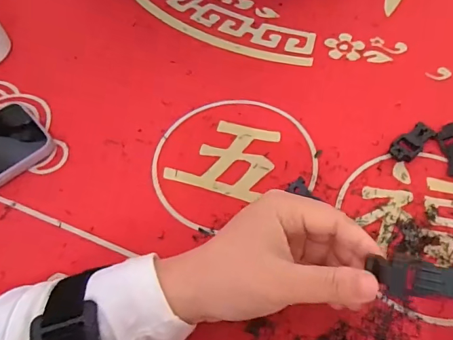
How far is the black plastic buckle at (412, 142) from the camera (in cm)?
35.4
